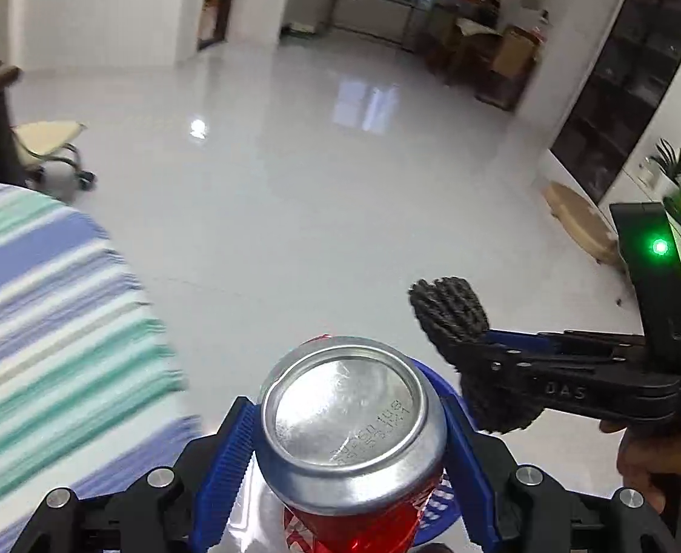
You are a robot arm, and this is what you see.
The camera is separated from the spot at (420, 178) by 151 centimetres.
The camera is separated from the spot at (457, 108) by 268 centimetres.
The camera is separated from the spot at (101, 103) by 142 centimetres.
The camera is separated from the spot at (311, 159) by 137 centimetres.
The camera is separated from the spot at (322, 232) by 106 centimetres.
